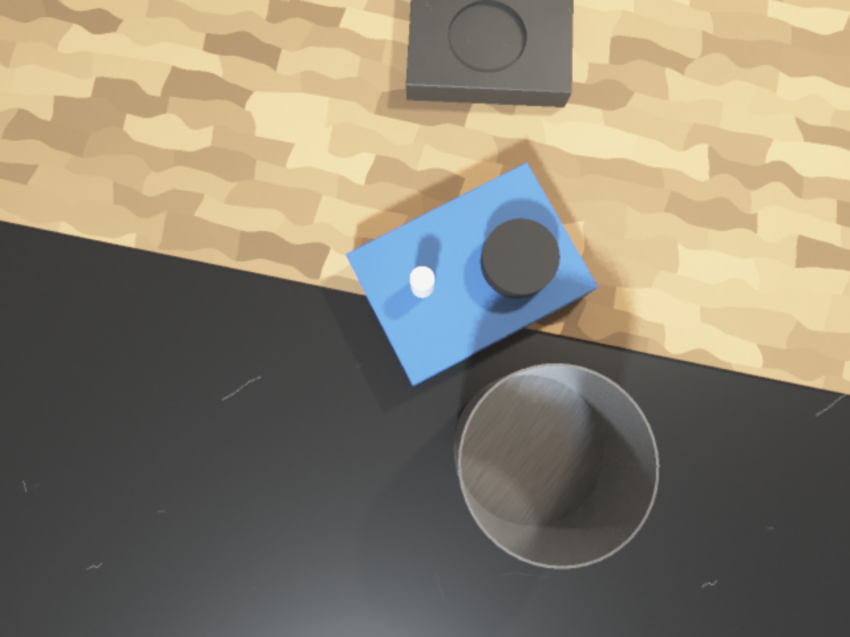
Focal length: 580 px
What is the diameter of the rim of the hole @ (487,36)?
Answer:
About 4 cm
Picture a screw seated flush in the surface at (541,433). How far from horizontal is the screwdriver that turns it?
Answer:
About 90°
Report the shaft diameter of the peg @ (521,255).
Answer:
About 4 cm
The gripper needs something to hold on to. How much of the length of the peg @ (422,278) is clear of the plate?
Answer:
About 2 cm
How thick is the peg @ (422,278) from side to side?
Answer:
About 1 cm
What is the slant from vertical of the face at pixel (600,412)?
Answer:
About 2°
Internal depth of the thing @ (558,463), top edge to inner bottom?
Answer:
About 6 cm
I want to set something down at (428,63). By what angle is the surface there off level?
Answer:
About 0°
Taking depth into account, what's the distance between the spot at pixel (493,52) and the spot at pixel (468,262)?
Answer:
About 11 cm
